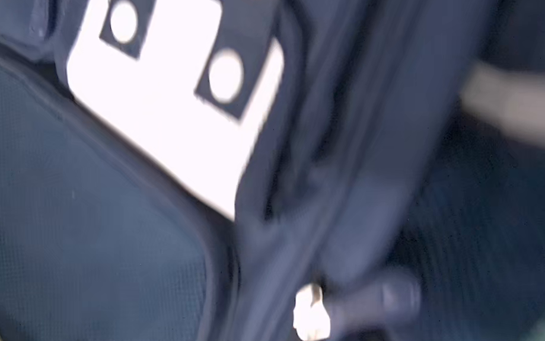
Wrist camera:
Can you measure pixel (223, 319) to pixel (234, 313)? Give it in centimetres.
0.4 cm

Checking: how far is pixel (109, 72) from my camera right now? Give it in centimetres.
15.0 cm

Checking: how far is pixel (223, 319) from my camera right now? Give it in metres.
0.135 m

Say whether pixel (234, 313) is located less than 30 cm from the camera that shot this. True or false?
true

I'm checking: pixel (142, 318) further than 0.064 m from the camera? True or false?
true

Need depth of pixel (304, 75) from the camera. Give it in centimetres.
11.3 cm

